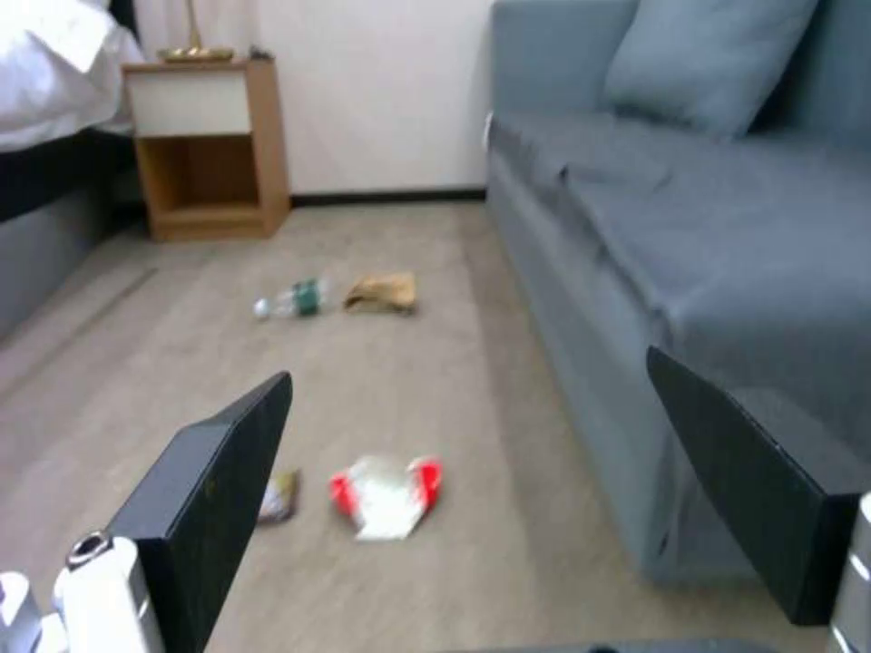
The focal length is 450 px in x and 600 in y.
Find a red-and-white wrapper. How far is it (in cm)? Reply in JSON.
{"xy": [388, 492], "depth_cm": 62.2}
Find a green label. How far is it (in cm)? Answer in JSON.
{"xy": [293, 299], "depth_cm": 109.8}
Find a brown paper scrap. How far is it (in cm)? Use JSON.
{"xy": [383, 292], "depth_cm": 111.2}
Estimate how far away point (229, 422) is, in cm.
9.1
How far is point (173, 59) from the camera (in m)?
1.41
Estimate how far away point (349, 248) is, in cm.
148.9
